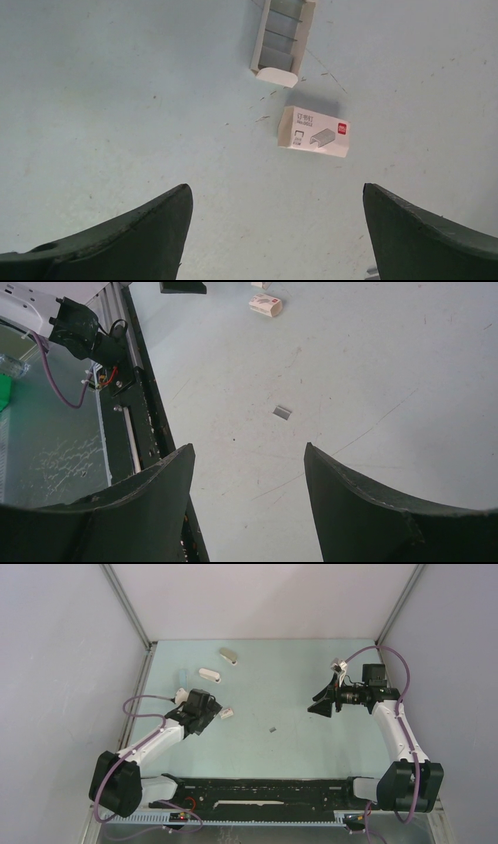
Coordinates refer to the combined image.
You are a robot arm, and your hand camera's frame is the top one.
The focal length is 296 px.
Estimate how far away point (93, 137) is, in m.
0.169
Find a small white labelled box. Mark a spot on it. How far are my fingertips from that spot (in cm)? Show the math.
Where the fingertips would meet: pixel (276, 191), depth ≈ 14.9 cm
Small white labelled box: pixel (316, 131), depth ≈ 21.6 cm
Forward = object depth - fingertip depth = 21.6 - 14.9 = 6.7 cm
Right of the fingertips ≈ 2.8 cm
Down from the fingertips ≈ -3.6 cm
Straight-line distance = sqrt(forward^2 + right^2 + down^2) = sqrt(6.7^2 + 2.8^2 + (-3.6)^2) = 8.1 cm
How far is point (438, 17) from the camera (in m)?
0.269
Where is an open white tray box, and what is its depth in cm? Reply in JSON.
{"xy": [283, 35], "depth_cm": 19.9}
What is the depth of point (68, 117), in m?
0.161
